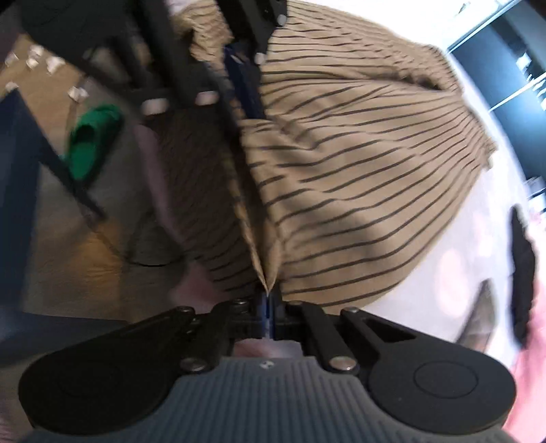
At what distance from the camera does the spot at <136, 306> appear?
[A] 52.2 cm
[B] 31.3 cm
A

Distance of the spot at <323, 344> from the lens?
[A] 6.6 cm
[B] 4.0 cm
A

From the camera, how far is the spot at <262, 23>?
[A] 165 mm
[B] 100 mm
B

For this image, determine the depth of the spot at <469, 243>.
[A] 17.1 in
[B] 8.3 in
B

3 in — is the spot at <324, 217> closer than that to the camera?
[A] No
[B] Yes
A

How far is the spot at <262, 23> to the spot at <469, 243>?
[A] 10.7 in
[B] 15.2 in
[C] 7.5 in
A

